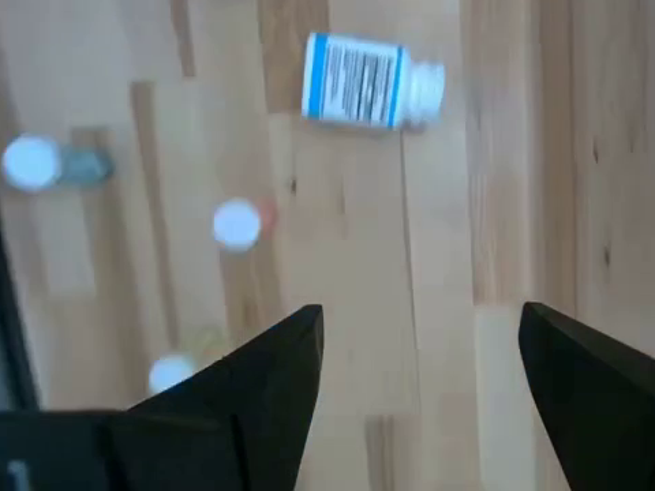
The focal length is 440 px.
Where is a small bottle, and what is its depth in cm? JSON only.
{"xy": [45, 164], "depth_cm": 23.0}
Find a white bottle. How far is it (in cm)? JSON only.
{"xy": [373, 89], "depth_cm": 25.7}
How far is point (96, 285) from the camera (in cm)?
30.1
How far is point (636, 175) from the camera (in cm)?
31.6
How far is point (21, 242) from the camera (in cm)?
29.3
